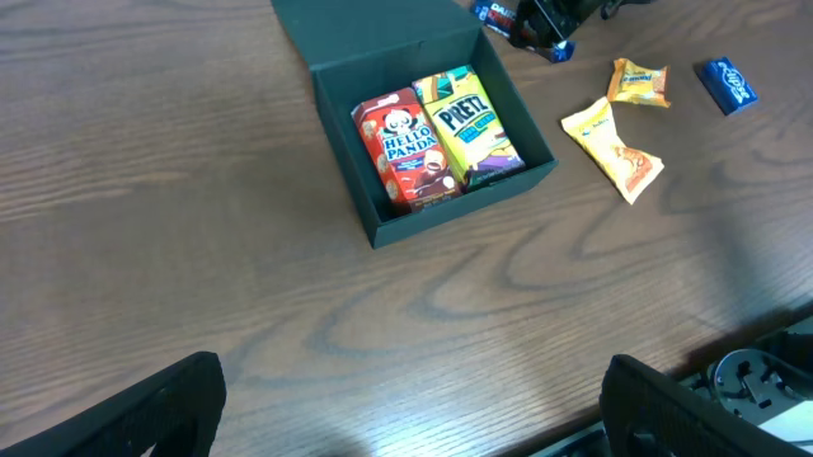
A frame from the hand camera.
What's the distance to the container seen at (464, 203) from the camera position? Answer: Somewhere near 41.6 cm.
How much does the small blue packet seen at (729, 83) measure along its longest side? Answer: My estimate is 8.2 cm.
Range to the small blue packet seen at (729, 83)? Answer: About 55.0 cm from the camera.
